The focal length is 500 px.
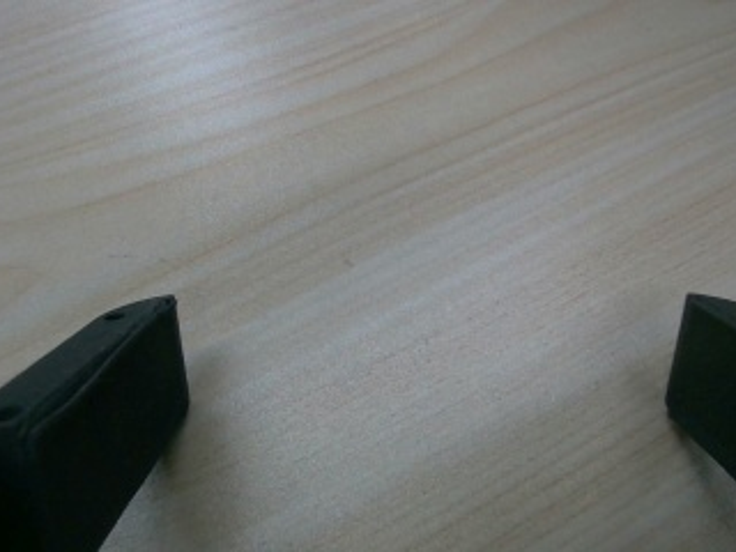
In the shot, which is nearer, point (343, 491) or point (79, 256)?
point (343, 491)

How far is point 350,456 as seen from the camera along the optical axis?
3.73 inches

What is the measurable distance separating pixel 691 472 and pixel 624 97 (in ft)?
0.33

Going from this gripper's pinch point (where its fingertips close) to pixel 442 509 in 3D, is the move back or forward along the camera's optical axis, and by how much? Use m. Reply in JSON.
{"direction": "back", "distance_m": 0.023}

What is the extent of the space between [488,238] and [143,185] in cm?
8.6

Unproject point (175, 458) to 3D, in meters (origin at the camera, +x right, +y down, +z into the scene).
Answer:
(-0.036, 0.034, 0.095)

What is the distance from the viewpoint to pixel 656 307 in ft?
0.35

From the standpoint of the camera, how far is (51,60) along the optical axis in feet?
0.48

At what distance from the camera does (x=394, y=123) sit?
13.4 centimetres

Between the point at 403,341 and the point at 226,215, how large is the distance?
53 mm

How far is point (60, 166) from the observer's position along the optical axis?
12.9 cm

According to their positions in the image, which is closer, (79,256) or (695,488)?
(695,488)

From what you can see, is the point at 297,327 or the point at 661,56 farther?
the point at 661,56

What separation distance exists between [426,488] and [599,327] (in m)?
0.05

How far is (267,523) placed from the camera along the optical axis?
0.09 metres

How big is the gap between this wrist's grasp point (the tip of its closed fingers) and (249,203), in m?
0.05

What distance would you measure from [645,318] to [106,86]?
15.2 cm

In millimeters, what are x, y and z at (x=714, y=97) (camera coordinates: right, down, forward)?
(98, -51, 137)

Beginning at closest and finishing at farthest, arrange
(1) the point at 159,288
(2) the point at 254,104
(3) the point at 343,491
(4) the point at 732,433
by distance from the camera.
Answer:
(4) the point at 732,433 < (3) the point at 343,491 < (1) the point at 159,288 < (2) the point at 254,104

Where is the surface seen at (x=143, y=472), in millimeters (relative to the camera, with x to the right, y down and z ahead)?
(-33, 29, 75)

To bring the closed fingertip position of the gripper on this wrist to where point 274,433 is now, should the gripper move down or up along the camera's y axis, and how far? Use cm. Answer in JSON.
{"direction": "down", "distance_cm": 2.3}

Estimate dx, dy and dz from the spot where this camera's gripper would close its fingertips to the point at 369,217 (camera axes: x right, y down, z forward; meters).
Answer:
(-0.014, -0.022, 0.007)

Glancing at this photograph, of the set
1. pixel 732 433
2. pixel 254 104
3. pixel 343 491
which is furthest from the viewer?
pixel 254 104

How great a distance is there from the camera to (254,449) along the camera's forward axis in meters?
0.10

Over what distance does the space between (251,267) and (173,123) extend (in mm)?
52

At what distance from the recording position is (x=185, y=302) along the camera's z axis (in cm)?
11.1

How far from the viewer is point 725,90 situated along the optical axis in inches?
5.44
